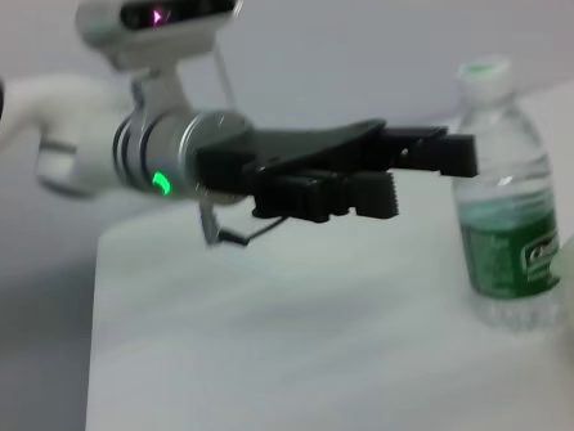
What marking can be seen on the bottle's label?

White lettering on green

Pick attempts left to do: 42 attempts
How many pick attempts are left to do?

There are 42 attempts left to do.

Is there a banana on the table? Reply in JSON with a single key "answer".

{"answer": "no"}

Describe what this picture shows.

A white robot arm with a black gripper reaches over a white table towards a clear plastic bottle with a green label.

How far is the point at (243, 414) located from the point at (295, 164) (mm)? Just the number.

198

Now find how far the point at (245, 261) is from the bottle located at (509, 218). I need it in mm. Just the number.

289

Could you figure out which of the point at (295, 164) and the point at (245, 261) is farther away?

point at (245, 261)

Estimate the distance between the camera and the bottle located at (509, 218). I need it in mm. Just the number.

480

